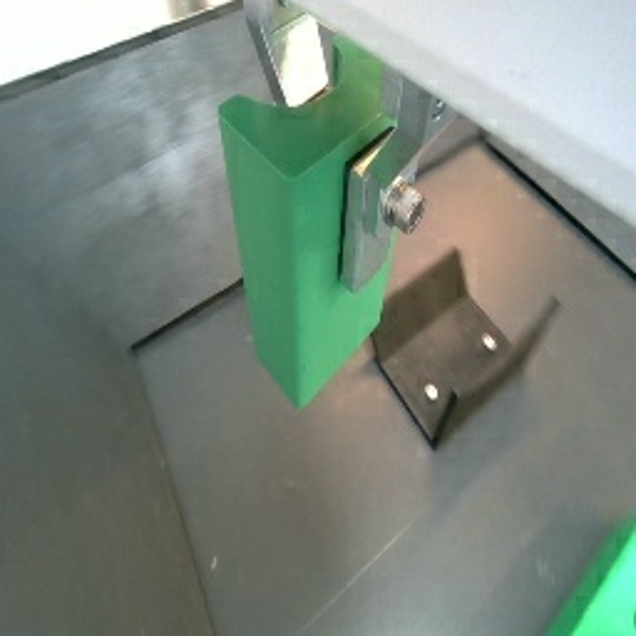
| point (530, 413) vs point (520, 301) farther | Point (520, 301). |
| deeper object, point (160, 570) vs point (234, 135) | Point (160, 570). |
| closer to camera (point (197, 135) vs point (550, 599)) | Point (550, 599). |
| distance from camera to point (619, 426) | 13.7 in. |
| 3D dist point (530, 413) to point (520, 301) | 4.0 in. |
